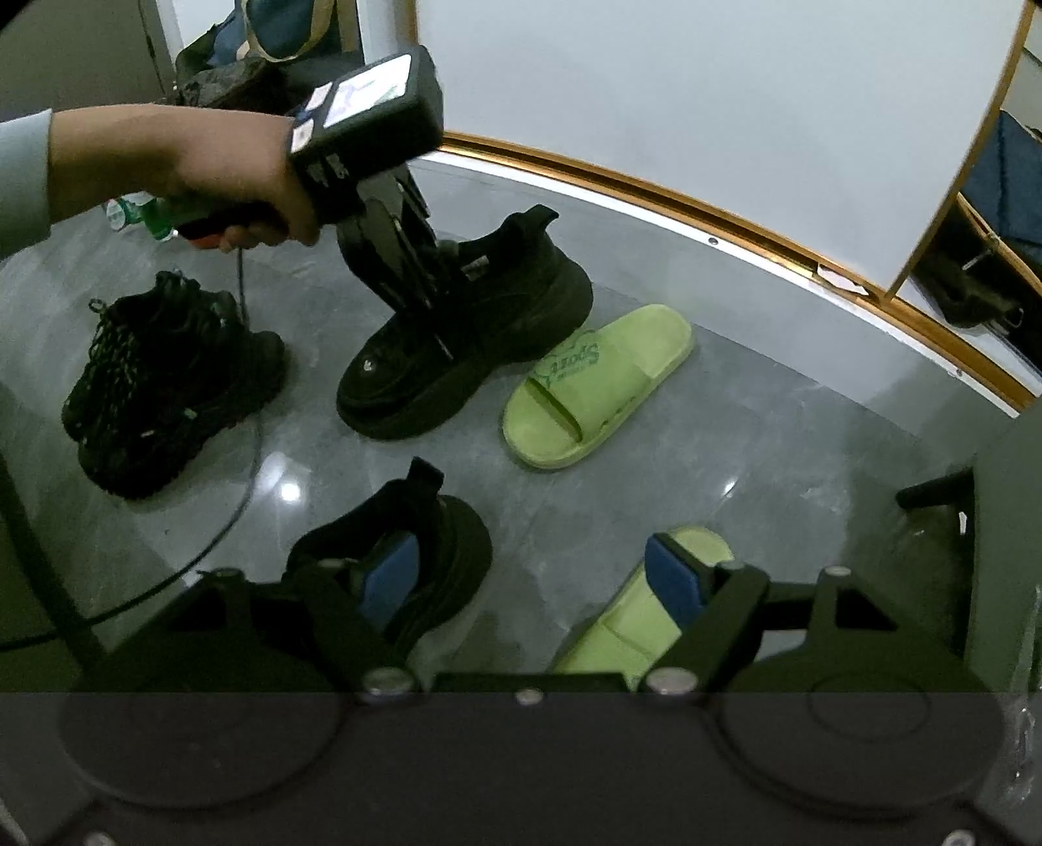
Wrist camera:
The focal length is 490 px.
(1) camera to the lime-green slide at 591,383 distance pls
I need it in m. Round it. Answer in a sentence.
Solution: The distance between the lens and the lime-green slide at 591,383 is 0.43 m.
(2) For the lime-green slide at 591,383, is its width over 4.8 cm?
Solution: Yes
